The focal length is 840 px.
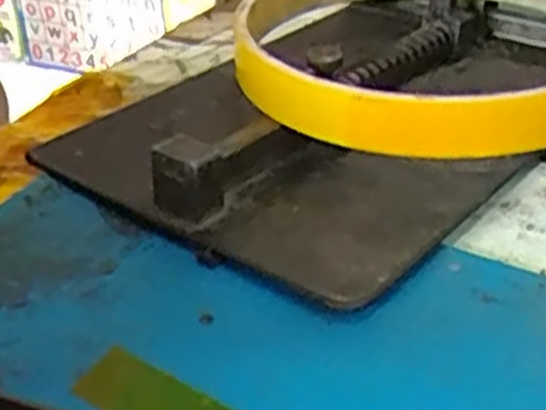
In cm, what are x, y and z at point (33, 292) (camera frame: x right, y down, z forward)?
(-3.8, 1.4, 13.1)

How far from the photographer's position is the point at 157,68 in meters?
0.21

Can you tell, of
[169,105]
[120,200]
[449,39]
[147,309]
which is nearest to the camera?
[147,309]

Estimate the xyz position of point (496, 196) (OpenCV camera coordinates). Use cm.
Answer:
(4.1, -0.2, 15.2)

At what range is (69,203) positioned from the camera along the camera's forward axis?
6.00 inches

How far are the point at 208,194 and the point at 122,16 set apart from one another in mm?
1614

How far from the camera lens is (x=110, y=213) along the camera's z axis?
0.489 feet

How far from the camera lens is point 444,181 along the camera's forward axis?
0.15m

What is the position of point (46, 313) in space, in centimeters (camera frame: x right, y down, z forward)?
(-3.5, 1.7, 12.9)

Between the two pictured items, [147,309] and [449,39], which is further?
[449,39]

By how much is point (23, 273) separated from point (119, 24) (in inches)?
64.35

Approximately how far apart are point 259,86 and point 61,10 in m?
1.67

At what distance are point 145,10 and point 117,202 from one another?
1.56 m

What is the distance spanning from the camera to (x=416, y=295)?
12.8 centimetres

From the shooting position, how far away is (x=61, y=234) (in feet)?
0.48

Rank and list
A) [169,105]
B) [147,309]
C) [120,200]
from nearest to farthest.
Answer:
[147,309]
[120,200]
[169,105]

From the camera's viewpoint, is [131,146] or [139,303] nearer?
[139,303]

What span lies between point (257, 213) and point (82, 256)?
0.03 metres

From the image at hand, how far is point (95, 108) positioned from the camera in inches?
7.43

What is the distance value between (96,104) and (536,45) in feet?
0.35

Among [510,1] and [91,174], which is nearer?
[91,174]

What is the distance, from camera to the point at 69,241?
144mm

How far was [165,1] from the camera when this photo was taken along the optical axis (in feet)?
5.30
